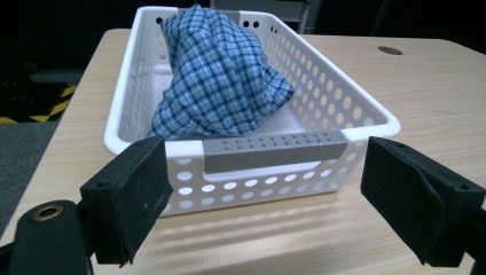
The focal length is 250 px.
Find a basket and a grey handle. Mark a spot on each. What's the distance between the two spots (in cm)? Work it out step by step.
Basket: at (297, 158), depth: about 13.5 cm
Grey handle: at (233, 154), depth: about 12.1 cm
Gap in the image plane: about 3.4 cm
Depth gap = 13.5 - 12.1 = 1.4 cm
Distance = sqrt(gap in the image plane^2 + depth gap^2) = sqrt(3.4^2 + 1.4^2) = 3.7 cm
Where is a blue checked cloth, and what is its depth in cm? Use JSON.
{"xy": [227, 91], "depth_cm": 18.6}
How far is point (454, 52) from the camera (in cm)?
56.7
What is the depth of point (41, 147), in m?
1.03
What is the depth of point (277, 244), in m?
0.16
